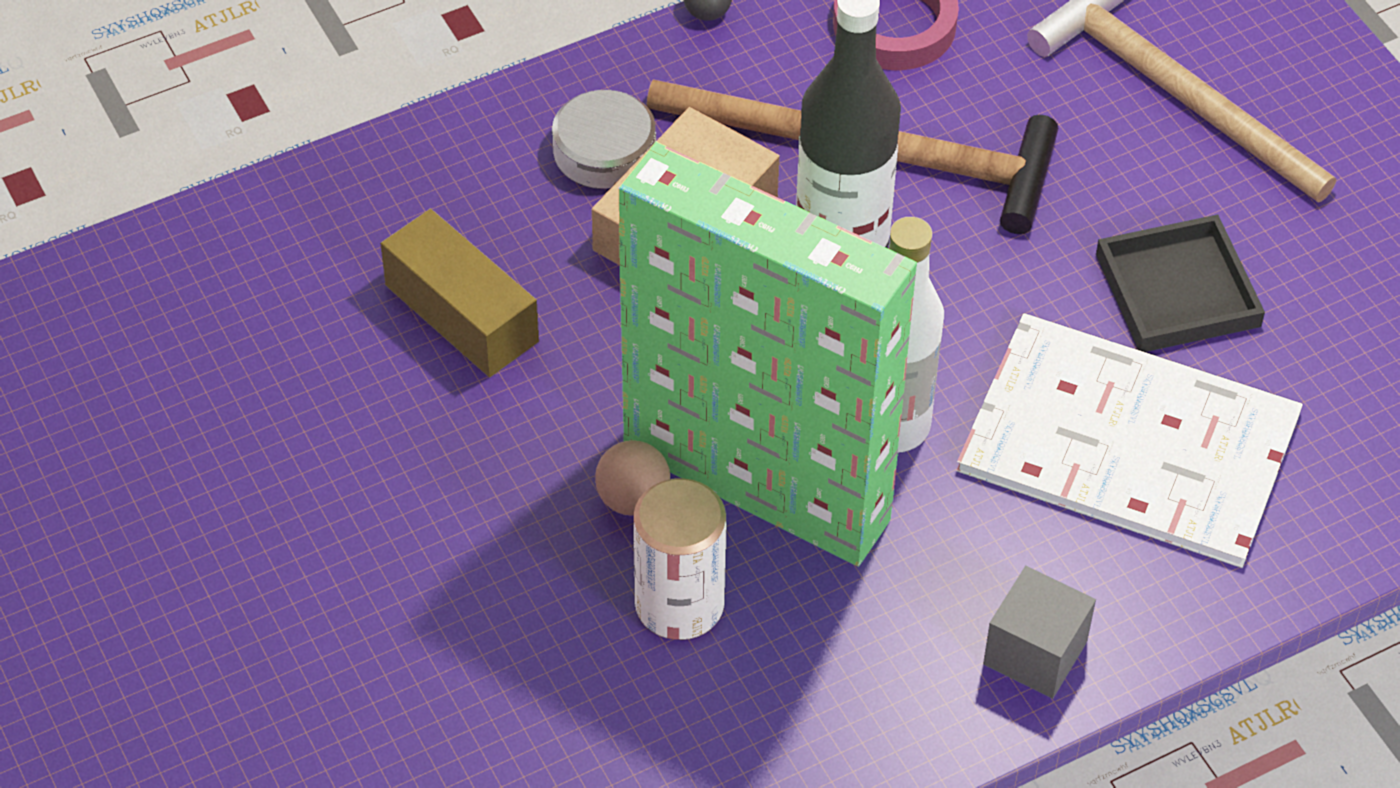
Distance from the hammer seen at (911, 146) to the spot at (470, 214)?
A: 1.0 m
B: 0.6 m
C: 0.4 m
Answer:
C: 0.4 m
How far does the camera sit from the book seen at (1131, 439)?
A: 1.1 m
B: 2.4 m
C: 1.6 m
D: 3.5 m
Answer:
B: 2.4 m
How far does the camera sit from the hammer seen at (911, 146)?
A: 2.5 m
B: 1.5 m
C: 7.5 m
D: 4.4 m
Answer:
A: 2.5 m
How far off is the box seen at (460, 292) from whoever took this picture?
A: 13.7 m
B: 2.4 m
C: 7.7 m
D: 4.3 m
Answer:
B: 2.4 m
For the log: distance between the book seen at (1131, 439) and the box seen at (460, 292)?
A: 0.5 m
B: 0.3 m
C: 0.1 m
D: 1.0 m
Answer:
A: 0.5 m
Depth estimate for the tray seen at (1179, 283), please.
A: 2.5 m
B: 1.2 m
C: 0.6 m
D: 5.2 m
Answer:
A: 2.5 m
